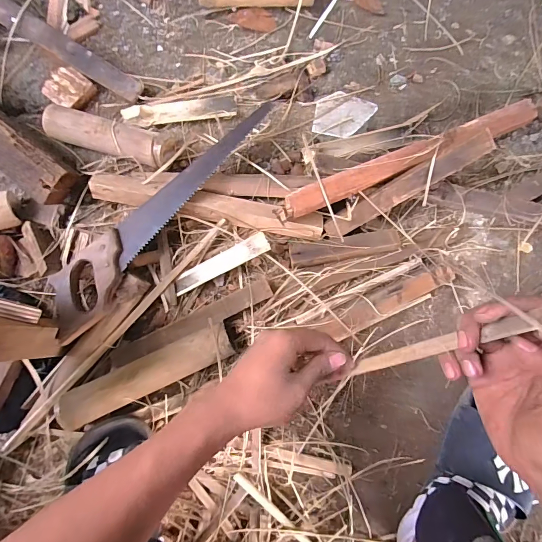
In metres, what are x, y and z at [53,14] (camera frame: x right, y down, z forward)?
(-0.351, -0.415, 0.562)

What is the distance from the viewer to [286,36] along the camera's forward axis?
57.1 cm

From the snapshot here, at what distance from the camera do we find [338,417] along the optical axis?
19.69 inches

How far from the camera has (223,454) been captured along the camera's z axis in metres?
0.49

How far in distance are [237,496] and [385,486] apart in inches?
8.15

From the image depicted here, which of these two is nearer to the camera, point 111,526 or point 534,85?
point 111,526

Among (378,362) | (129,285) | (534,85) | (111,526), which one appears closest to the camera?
(111,526)

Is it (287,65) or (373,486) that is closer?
(373,486)

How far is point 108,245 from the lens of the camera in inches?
18.84

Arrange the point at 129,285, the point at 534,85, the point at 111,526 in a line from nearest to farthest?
the point at 111,526
the point at 129,285
the point at 534,85

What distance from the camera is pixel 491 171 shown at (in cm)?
53.4

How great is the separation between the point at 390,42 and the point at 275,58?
18.9cm

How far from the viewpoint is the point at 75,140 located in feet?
1.68

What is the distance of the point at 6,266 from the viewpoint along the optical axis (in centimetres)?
51.4

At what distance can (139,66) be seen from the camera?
1.872ft

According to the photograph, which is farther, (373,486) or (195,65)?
(195,65)

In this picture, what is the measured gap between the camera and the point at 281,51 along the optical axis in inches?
22.38

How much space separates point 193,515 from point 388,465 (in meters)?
0.28

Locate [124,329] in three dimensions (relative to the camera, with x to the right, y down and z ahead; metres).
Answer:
(-0.208, 0.083, 0.495)

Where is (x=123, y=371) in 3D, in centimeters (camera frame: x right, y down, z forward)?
(-19.4, 13.2, 45.8)

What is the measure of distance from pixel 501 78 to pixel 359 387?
53.4cm

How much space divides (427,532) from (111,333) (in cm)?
43.6

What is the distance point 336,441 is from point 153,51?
674 mm
